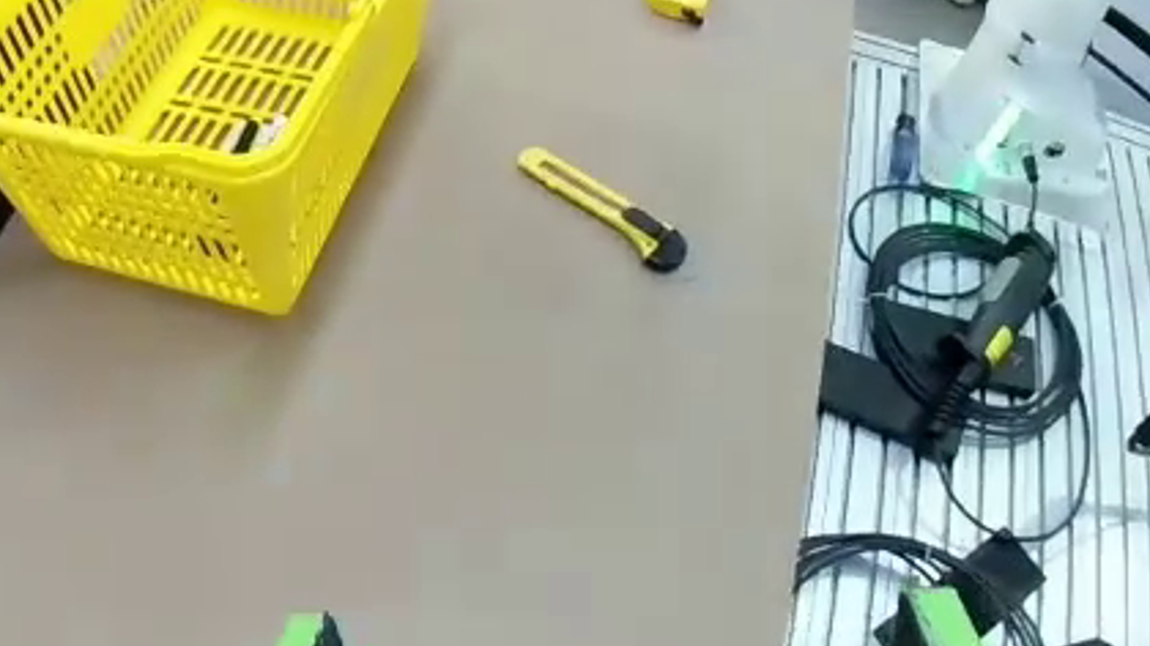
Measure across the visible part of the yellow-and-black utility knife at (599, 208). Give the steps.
True size: about 14.3 cm
Opposite edges: (521, 159), (683, 262)
Apparent size = sqrt((683 - 521)^2 + (262 - 159)^2) = 192 px
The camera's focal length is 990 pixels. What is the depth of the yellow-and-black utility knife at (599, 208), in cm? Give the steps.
Distance from the camera = focal length * true size / apparent size = 990 * 14.3 / 192 = 73.7 cm
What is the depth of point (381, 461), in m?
0.587
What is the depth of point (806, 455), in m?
0.621
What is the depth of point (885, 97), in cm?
105.4
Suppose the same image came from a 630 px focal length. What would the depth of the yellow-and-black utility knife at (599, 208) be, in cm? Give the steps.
Distance from the camera = focal length * true size / apparent size = 630 * 14.3 / 192 = 46.9 cm
